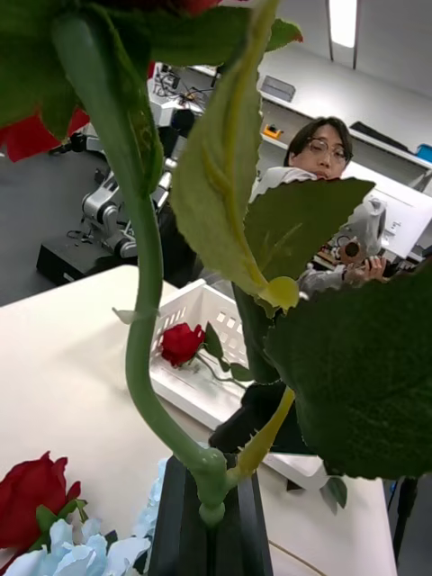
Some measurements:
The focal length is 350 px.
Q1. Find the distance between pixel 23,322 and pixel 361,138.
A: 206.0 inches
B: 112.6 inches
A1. A: 206.0 inches

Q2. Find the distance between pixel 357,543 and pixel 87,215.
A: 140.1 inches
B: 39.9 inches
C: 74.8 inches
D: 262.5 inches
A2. C: 74.8 inches

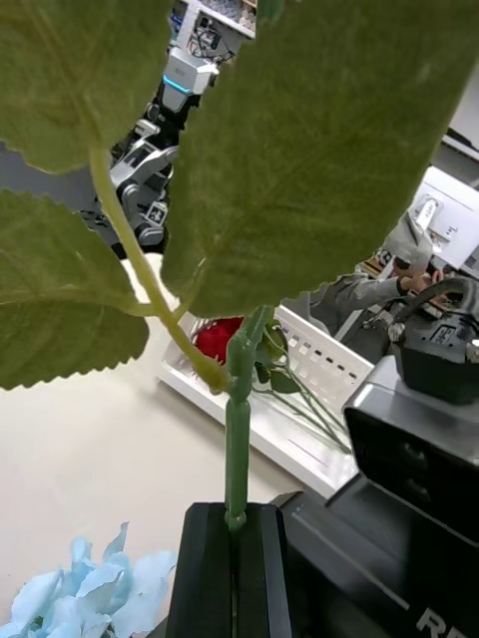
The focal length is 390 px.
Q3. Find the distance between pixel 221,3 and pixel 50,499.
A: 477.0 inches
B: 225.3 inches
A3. B: 225.3 inches

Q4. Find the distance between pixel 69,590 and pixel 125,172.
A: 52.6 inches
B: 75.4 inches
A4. B: 75.4 inches

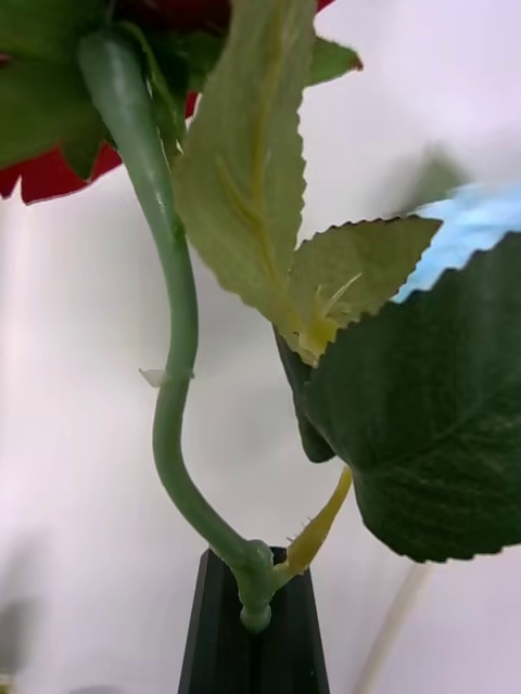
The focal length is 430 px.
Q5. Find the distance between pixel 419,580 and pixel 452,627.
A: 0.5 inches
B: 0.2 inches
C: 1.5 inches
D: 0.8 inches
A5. C: 1.5 inches

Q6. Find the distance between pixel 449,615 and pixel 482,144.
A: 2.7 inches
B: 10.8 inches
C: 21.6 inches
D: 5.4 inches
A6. B: 10.8 inches

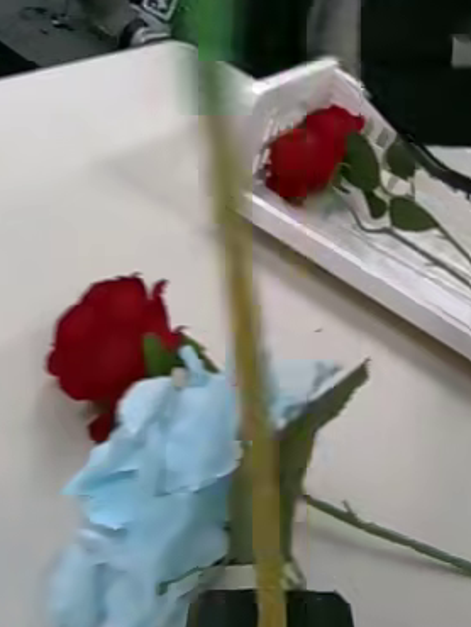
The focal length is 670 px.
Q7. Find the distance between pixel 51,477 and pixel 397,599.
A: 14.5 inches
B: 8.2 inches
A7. B: 8.2 inches

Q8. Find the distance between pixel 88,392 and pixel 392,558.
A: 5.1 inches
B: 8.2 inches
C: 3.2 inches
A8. B: 8.2 inches

